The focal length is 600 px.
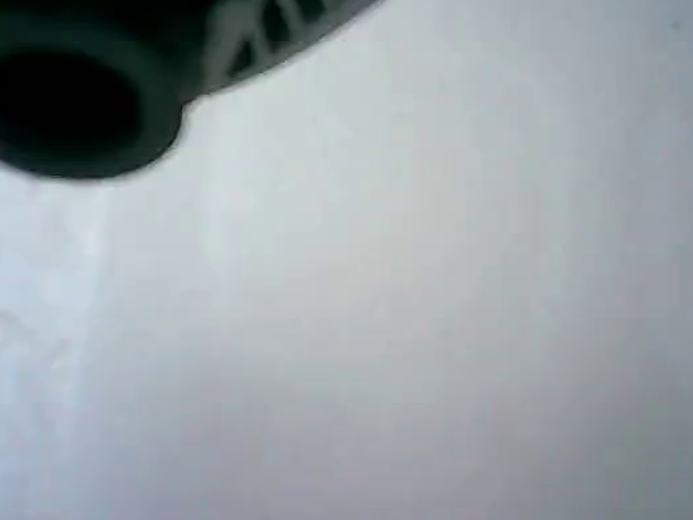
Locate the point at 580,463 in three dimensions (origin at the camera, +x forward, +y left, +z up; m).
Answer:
(0.217, -0.086, -0.075)

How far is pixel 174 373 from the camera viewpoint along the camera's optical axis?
21.5cm

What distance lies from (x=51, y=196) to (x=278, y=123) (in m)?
0.081

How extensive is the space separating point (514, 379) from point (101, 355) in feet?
0.482

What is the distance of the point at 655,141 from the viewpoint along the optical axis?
0.199 metres

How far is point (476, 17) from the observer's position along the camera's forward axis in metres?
0.194

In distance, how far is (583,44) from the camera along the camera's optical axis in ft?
0.640

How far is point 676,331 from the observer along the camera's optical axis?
0.209 metres

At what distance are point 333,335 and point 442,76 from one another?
95mm

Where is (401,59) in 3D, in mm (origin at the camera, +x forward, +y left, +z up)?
(197, -18, 65)

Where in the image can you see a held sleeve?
(56, 96)

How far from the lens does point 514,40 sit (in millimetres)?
195

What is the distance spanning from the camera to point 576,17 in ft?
0.635

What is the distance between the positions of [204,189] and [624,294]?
0.149m

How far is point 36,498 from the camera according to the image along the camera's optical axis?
0.732 feet
